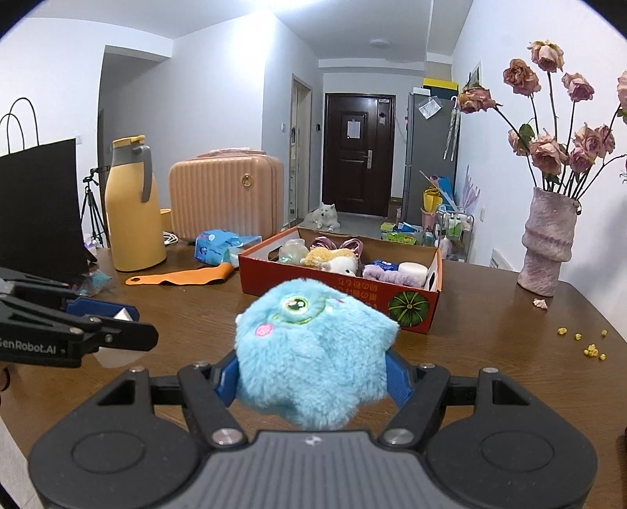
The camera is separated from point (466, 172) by 7 ft.
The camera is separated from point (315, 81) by 12 ft.
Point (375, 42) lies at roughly 9 ft from the camera.
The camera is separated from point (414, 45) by 9 ft.
